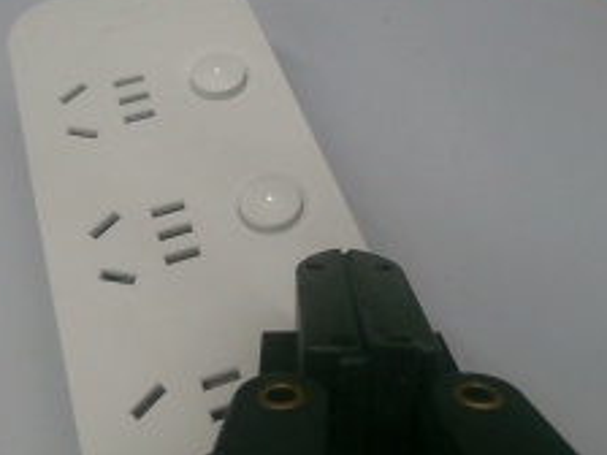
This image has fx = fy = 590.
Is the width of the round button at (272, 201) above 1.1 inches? No
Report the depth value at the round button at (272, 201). Approximately 5.2 inches
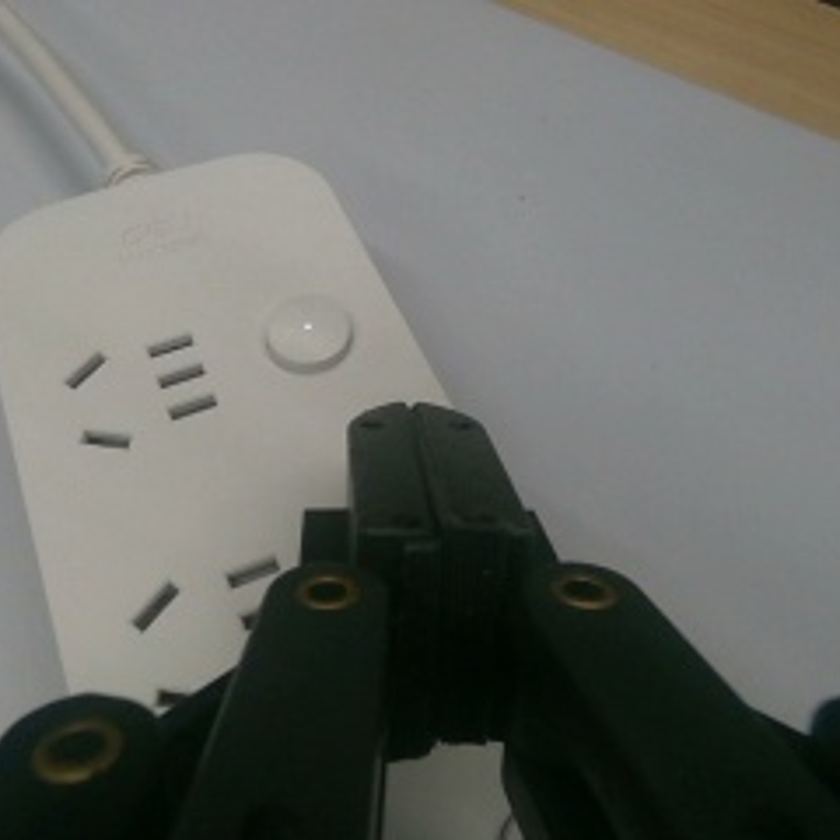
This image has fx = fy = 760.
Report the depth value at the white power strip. Approximately 5.0 inches
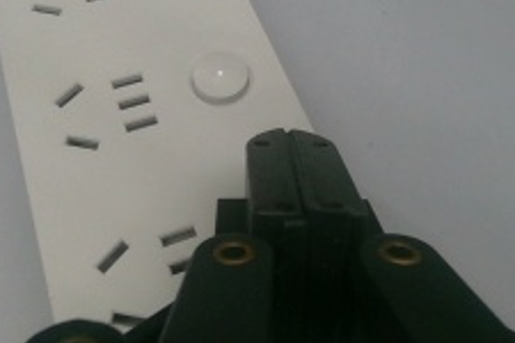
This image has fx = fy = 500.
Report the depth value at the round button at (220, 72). Approximately 4.9 inches
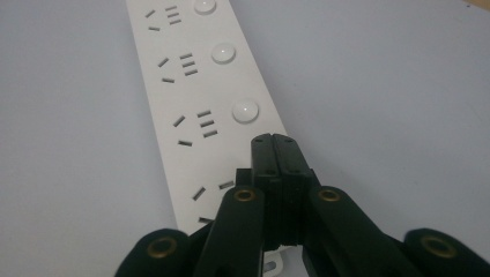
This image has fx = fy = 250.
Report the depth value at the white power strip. Approximately 5.5 inches
